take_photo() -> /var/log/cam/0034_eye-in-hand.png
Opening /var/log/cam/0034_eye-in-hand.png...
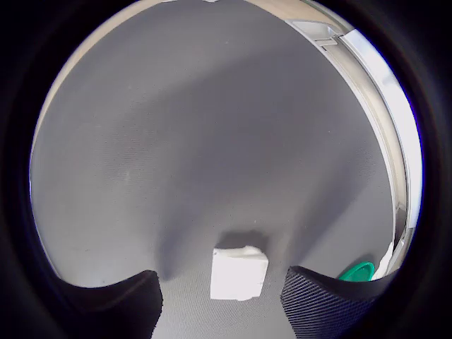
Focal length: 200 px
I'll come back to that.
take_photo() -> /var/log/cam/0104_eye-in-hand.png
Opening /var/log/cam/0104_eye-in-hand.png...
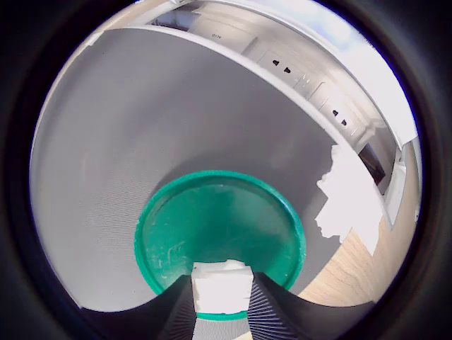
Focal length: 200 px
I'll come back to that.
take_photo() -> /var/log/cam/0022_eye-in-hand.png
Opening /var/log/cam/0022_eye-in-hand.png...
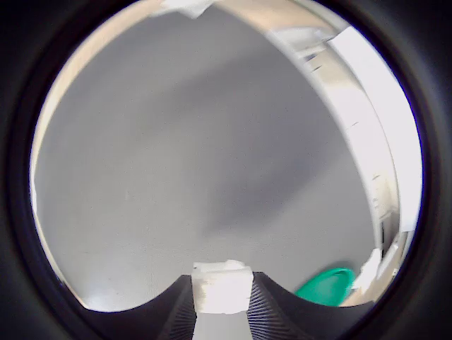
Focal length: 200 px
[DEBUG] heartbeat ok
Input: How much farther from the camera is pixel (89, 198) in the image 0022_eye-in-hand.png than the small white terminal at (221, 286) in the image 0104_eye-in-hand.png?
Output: 3.8 centimeters.
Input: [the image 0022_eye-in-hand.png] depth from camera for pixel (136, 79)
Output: 10.6 centimeters.
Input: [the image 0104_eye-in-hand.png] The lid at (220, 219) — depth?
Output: 8.8 centimeters.
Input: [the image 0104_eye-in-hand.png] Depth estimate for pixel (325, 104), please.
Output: 18.9 centimeters.
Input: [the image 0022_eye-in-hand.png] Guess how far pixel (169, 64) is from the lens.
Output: 10.8 centimeters.
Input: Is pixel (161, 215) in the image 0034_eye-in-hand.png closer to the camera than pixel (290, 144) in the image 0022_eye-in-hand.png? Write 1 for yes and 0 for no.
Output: 1
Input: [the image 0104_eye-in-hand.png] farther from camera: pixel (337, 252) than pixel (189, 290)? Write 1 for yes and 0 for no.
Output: 1
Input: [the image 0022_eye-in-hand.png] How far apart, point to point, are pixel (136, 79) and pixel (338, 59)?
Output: 20.9 centimeters.
